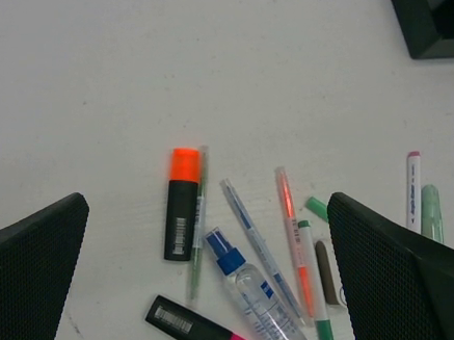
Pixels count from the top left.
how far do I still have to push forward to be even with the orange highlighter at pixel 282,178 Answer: 17 cm in the pointing direction.
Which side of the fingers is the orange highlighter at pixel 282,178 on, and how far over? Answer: Around 7 cm to the right.
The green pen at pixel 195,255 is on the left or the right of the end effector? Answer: That's left.
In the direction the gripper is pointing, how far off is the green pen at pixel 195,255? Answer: That'd be 10 cm.
